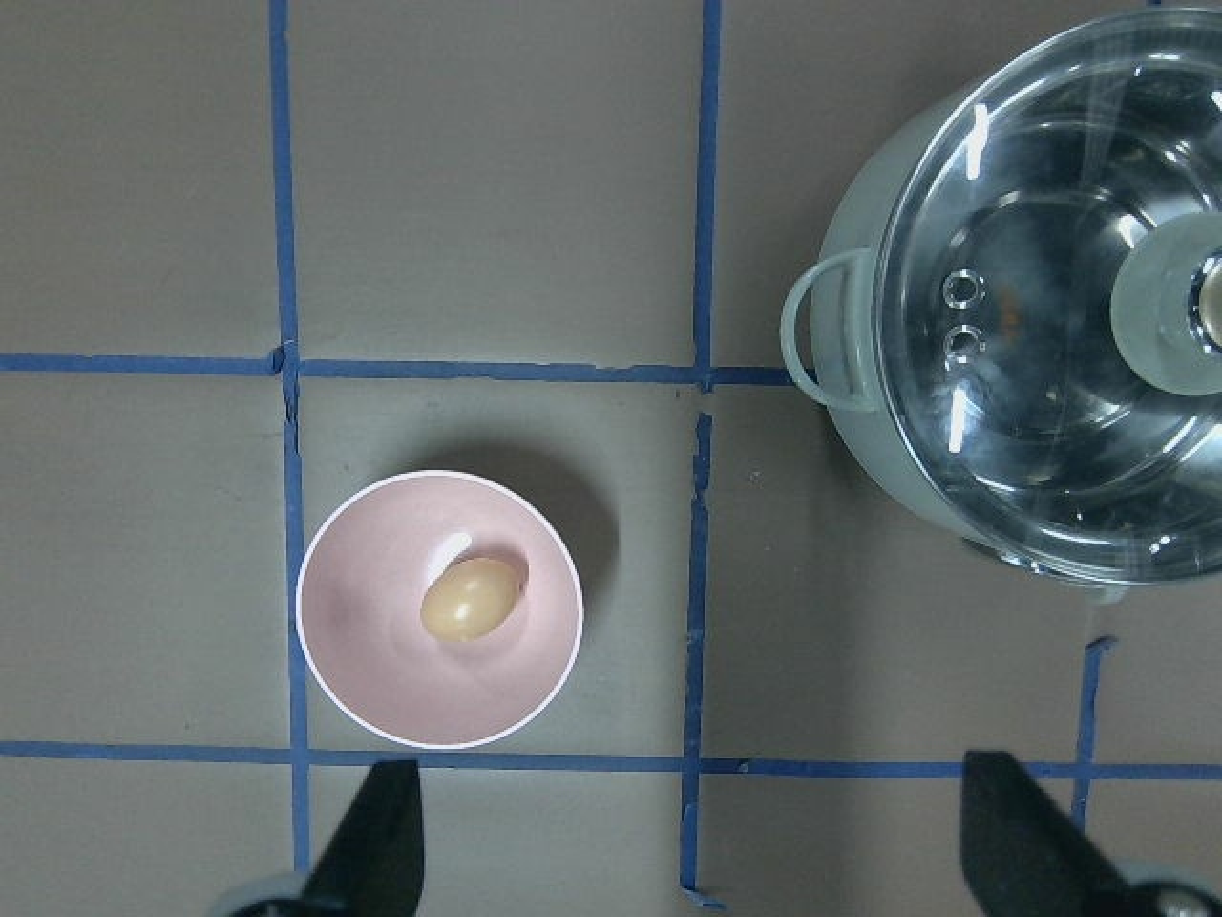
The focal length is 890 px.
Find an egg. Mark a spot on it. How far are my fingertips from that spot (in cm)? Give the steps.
Where the fingertips would meet: pixel (684, 779), depth ≈ 16.0 cm
Egg: pixel (468, 602), depth ≈ 48.7 cm
Forward = object depth - fingertip depth = 48.7 - 16.0 = 32.7 cm
Right of the fingertips ≈ -9.3 cm
Down from the fingertips ≈ 2.0 cm
Total distance = sqrt(forward^2 + right^2 + down^2) = sqrt(32.7^2 + (-9.3)^2 + 2.0^2) = 34.1 cm
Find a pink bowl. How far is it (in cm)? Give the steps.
Position in the image: (422, 692)
Edge pixels: (296, 609), (581, 609)
Span in pixels = 581 - 296 = 285 px
Actual span ≈ 14.9 cm
Depth = focal length * actual span / span in pixels = 890 * 14.9 / 285 = 46.5 cm
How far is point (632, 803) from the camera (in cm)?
54.6
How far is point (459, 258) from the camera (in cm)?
50.3
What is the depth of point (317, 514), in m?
0.524
